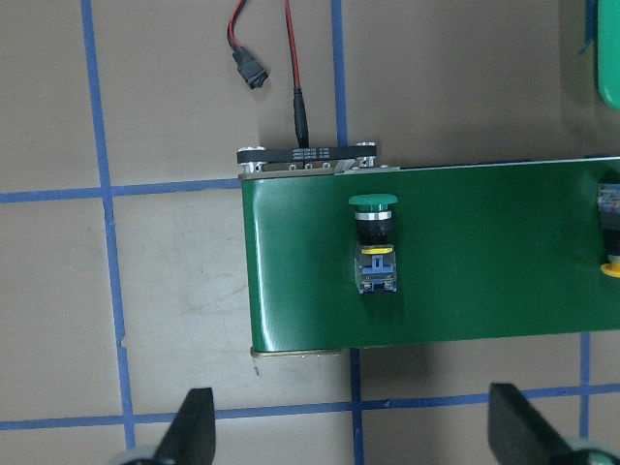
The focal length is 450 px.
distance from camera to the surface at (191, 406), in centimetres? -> 13.1cm
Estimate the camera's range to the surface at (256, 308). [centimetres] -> 38.8cm
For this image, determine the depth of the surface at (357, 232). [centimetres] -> 37.6cm
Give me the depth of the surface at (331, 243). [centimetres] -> 38.2cm
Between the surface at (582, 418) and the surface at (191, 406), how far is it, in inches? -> 19.3in
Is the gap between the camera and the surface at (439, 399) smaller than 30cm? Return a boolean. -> false
